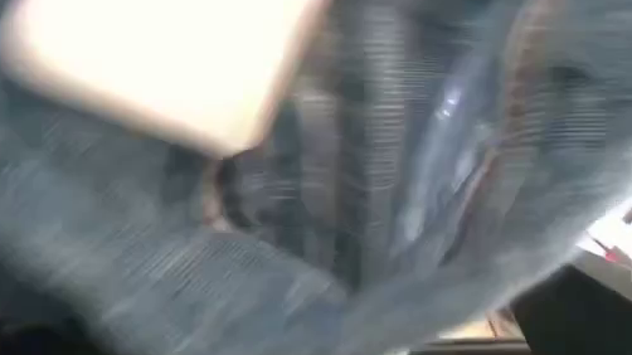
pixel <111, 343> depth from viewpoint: 5.2 cm
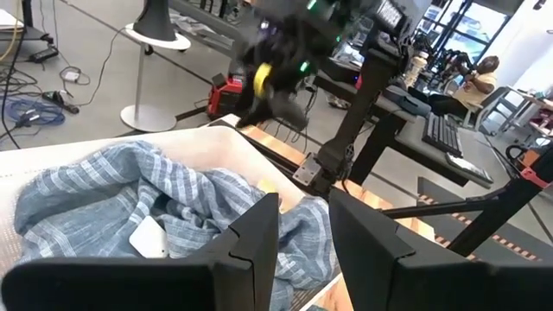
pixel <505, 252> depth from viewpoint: 229.4 cm
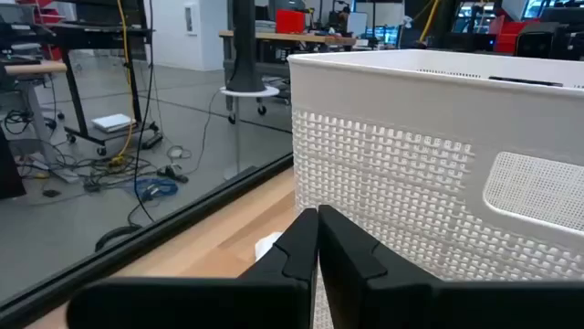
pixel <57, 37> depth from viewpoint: 224.5 cm
